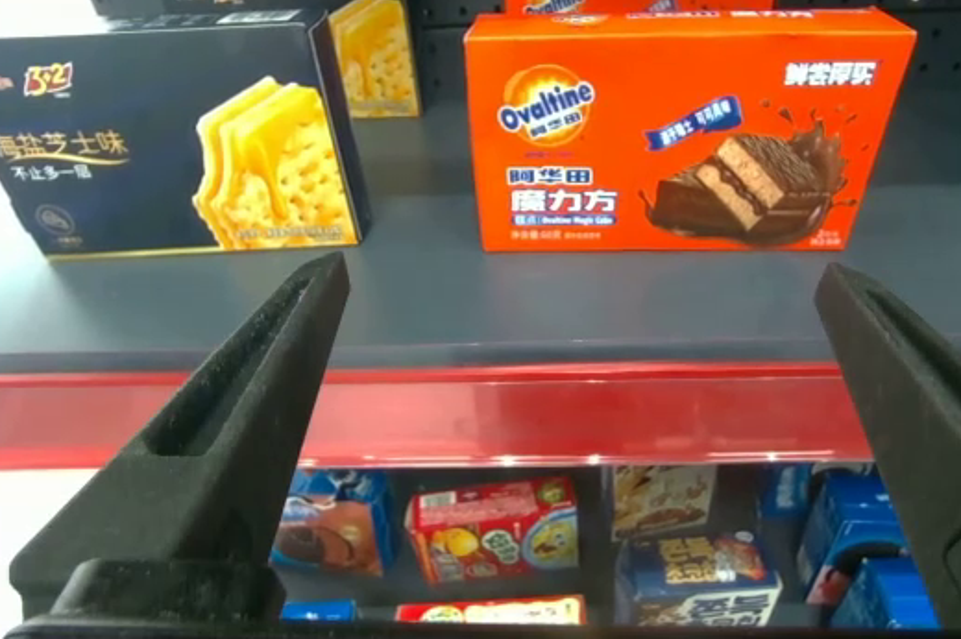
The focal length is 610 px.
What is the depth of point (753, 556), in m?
0.448
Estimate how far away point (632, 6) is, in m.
0.389
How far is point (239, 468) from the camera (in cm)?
7.9
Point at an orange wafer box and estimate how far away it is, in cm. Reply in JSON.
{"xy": [684, 132], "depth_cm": 25.5}
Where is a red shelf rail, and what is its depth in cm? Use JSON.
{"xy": [553, 414], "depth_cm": 23.7}
